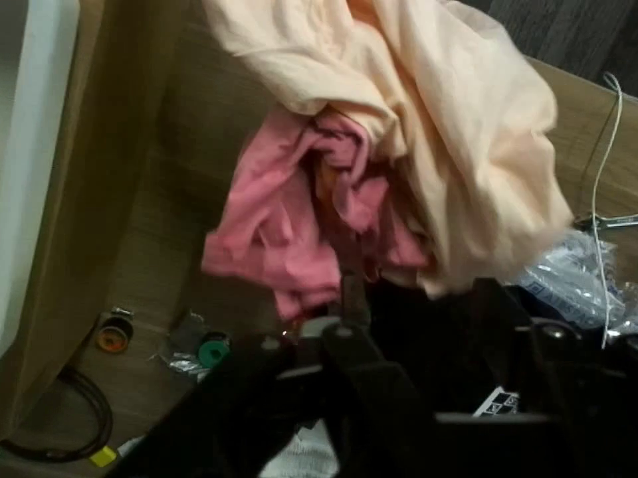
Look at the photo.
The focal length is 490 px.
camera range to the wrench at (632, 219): 71 centimeters
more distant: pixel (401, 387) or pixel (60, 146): pixel (60, 146)
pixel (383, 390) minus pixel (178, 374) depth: -70 centimeters
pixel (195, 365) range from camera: 78 centimeters
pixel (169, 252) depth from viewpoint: 72 centimeters
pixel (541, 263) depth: 67 centimeters
